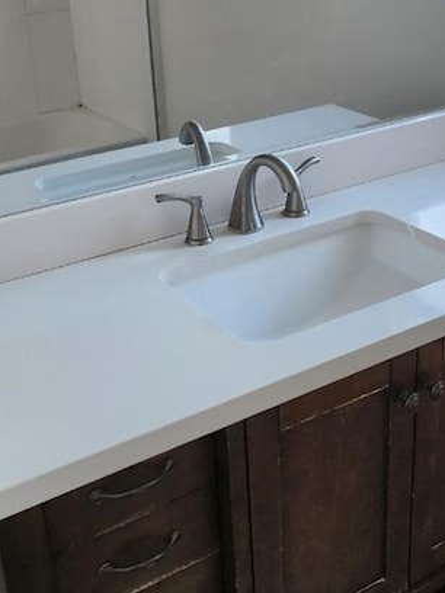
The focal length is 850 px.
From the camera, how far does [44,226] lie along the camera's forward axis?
147 cm

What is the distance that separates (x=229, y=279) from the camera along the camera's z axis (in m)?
1.53

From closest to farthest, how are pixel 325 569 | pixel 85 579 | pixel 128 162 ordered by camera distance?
pixel 85 579
pixel 325 569
pixel 128 162

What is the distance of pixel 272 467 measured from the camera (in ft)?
4.05

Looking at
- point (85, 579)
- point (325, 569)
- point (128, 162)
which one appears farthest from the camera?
point (128, 162)

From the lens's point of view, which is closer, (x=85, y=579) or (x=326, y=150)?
(x=85, y=579)

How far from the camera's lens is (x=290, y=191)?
1.60m

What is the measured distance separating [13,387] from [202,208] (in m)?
0.54

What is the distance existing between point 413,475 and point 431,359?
21cm

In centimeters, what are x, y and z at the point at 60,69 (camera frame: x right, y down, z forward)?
(-30, -43, 157)

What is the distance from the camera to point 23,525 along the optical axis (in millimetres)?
1063

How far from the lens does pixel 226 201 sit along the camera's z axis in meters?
1.65

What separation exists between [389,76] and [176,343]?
0.96m

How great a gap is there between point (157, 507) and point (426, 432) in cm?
47

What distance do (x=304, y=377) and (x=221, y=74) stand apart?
0.85 m

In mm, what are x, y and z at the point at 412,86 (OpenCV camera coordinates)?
(434, -480, 1882)

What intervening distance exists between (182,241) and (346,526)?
0.57m

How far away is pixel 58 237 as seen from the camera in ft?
4.89

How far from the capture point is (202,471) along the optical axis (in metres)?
1.20

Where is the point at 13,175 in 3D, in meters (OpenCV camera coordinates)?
(-0.37, -0.22, 1.52)

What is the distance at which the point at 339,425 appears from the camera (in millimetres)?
1287

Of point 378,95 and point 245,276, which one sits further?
point 378,95

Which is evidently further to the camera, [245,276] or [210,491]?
[245,276]
